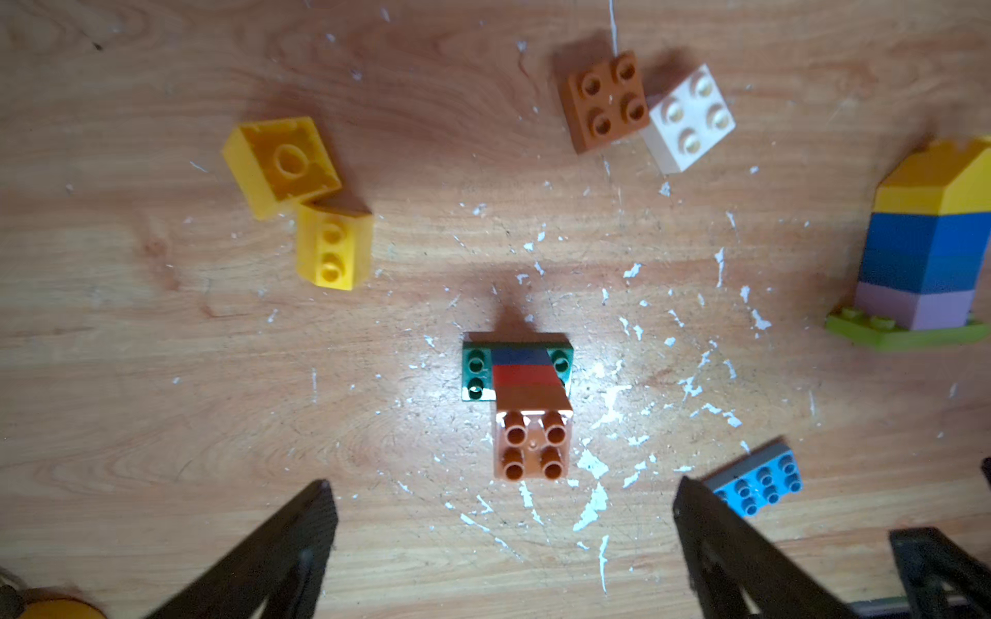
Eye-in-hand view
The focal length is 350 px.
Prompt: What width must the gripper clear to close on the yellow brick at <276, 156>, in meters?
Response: 0.041 m wide.

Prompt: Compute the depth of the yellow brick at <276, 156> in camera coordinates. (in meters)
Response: 0.152 m.

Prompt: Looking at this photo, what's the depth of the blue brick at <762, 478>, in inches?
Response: The blue brick at <762, 478> sits about 9.0 in away.

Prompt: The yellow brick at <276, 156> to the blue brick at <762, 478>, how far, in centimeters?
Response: I get 32.8 cm.

